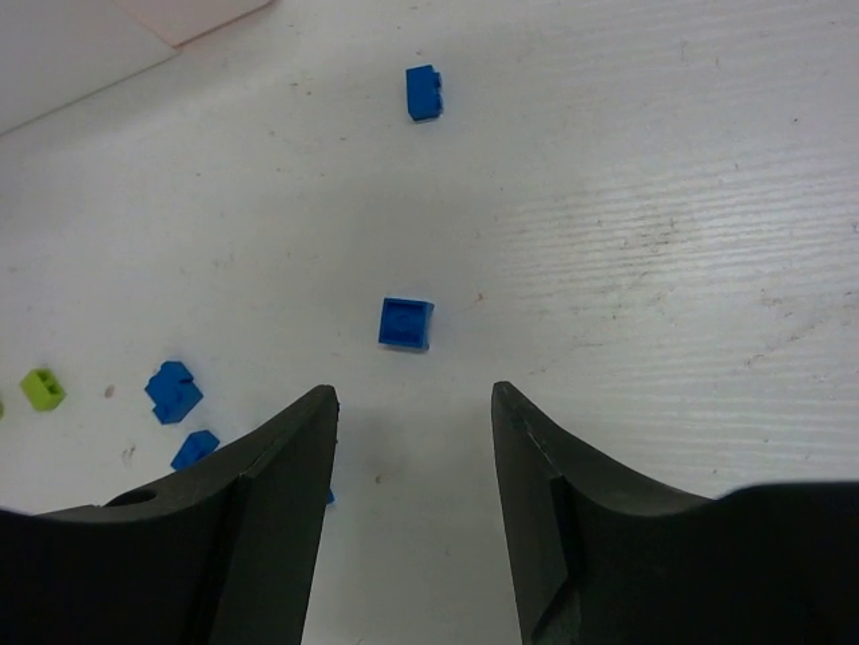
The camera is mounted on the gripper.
**Question:** If the robot picked up the yellow-green brick at pixel 40,386, would it need to carry it left or right to reach the blue brick at pixel 424,101? Format: JSON
**Answer:** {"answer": "right"}

**Question:** From what you can see on screen, is the blue brick at pixel 424,101 up or down from the yellow-green brick at pixel 40,386? Format: JSON
**Answer:** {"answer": "up"}

